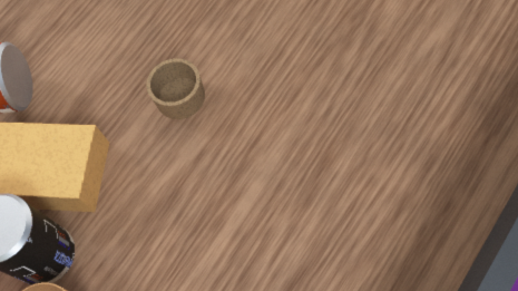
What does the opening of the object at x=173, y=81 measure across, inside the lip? 5.7 centimeters
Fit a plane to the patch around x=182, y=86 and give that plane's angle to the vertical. 90 degrees
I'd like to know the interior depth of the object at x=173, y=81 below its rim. 3.4 centimeters
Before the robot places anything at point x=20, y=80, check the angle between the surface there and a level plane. 90 degrees
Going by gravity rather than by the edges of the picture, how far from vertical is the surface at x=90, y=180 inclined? 0 degrees
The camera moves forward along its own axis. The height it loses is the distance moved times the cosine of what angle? 27 degrees
